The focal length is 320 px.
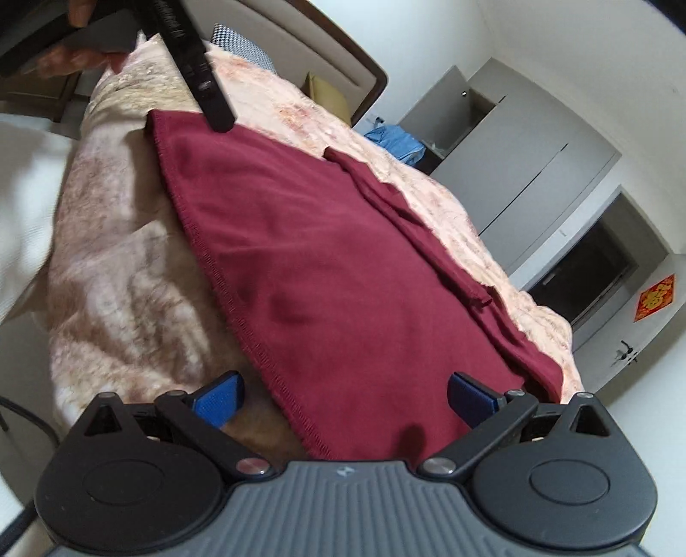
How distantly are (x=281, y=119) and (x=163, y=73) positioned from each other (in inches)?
8.70

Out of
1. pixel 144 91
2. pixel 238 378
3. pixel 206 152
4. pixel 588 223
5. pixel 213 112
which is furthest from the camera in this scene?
pixel 588 223

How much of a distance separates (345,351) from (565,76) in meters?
3.581

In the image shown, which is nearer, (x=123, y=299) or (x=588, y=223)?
(x=123, y=299)

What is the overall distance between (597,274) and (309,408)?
4625 mm

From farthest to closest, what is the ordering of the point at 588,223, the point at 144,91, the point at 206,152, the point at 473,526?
the point at 588,223, the point at 144,91, the point at 206,152, the point at 473,526

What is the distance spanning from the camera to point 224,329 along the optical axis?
15.0 cm

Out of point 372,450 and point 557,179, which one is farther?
point 557,179

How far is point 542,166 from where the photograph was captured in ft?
7.799

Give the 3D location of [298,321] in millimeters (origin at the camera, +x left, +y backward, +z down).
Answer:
(24, -158, 11)

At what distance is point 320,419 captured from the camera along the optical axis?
0.131 m

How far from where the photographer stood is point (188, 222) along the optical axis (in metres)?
0.164

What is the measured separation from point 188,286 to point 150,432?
3.79 inches

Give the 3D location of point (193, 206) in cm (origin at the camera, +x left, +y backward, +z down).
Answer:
(9.4, -17.5, -5.7)

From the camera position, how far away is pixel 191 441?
0.065 m

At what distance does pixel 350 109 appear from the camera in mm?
2093

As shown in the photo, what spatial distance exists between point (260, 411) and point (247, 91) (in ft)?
1.840

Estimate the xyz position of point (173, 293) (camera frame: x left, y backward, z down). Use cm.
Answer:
(9.2, -15.3, -0.3)

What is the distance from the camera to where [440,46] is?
7.044 ft

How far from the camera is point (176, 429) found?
0.227 feet

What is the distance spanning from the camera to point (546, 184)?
7.804 feet

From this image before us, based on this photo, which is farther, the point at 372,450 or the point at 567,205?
the point at 567,205

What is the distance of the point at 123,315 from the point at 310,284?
0.349 feet
